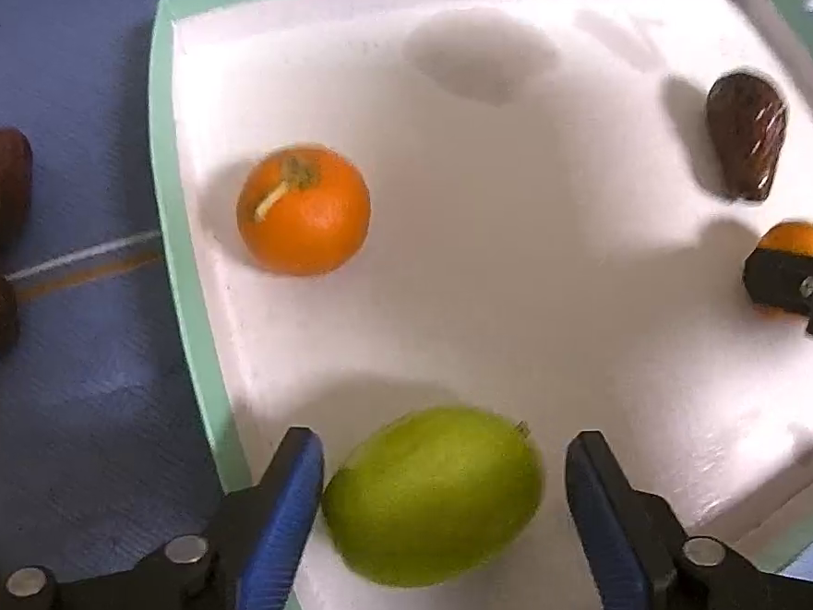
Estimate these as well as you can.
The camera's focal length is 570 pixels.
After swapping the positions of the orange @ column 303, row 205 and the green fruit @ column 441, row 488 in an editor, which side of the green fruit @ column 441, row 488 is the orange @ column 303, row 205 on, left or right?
Right
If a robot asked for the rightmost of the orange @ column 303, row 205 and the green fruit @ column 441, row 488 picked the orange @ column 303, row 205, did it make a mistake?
Yes
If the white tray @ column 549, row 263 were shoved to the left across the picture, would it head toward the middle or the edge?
The middle
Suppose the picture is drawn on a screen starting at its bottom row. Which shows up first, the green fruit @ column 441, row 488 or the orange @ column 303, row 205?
The green fruit
